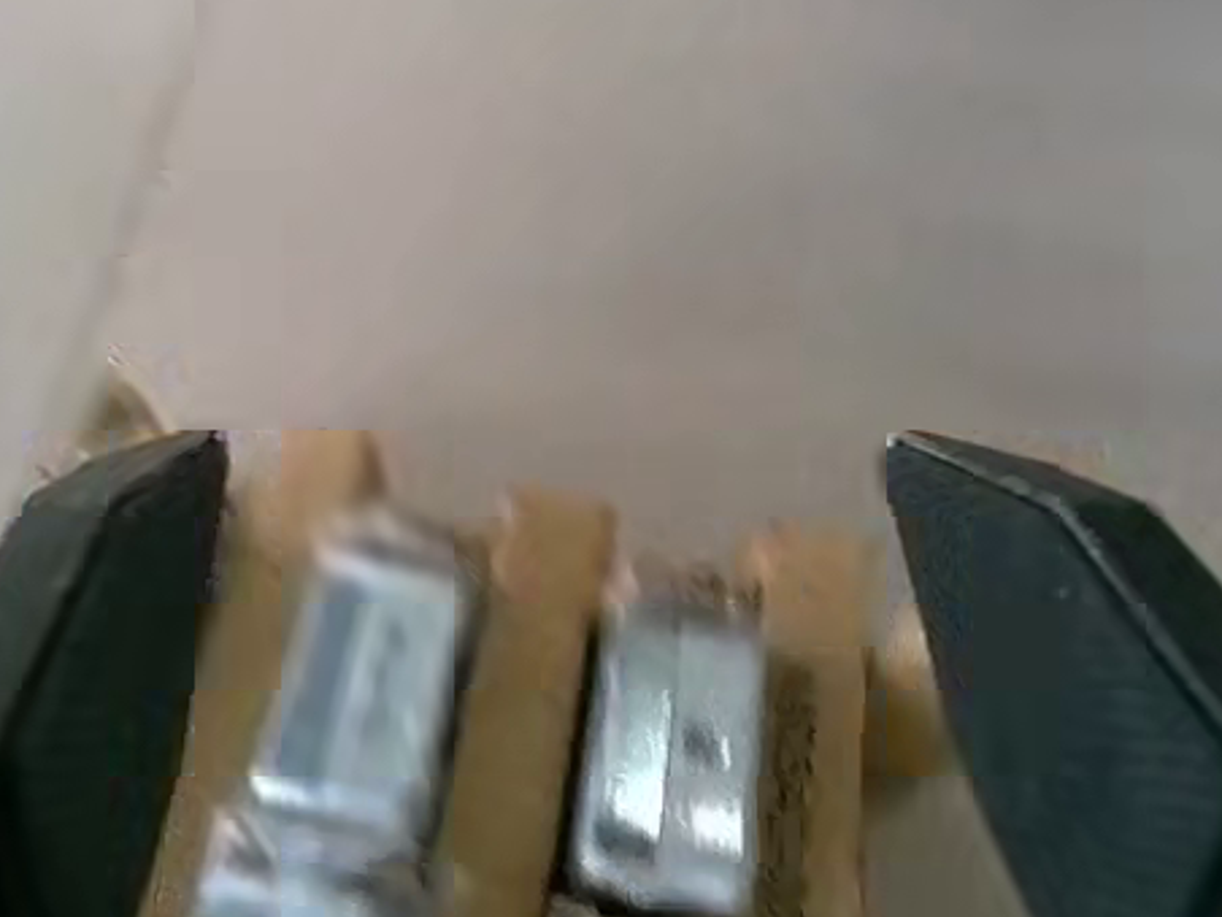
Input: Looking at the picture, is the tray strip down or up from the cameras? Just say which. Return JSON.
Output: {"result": "down"}
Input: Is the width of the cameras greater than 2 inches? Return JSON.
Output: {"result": false}
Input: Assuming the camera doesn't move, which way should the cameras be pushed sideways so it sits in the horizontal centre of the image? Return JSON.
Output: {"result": "right"}
